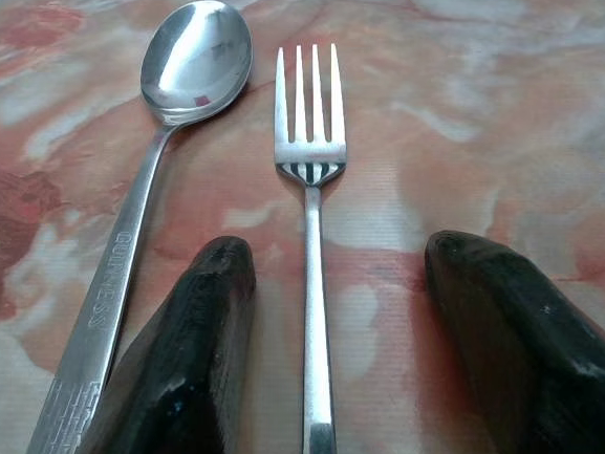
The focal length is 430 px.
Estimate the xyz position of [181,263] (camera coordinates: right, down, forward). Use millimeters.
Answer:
(-30, 9, 106)

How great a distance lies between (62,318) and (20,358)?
1.2cm

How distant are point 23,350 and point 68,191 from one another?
4.8cm

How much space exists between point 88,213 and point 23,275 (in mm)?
22

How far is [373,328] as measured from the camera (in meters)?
0.096

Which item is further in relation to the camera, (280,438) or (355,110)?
(355,110)

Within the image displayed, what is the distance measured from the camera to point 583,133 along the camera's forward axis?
0.133m

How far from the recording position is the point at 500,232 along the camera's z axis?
10.9 cm

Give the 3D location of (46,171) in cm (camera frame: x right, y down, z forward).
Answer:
(-7.9, -1.7, 12.9)

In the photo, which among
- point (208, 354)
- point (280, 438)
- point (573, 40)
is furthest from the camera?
point (573, 40)

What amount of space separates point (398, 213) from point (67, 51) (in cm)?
15.4

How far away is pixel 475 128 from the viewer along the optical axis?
0.442 feet

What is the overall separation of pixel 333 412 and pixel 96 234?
0.076 meters

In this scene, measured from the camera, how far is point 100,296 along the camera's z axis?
0.326 feet

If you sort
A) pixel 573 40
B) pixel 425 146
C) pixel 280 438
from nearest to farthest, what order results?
pixel 280 438 → pixel 425 146 → pixel 573 40

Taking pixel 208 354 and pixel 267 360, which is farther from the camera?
pixel 267 360

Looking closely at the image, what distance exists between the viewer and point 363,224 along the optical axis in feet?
0.369

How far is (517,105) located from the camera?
14.2 centimetres

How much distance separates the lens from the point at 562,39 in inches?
6.63

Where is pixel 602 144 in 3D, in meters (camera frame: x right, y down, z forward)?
(0.092, -0.026, 0.130)

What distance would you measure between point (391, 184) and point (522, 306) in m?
0.060

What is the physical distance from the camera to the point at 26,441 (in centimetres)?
8.4

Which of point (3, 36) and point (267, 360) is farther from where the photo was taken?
point (3, 36)
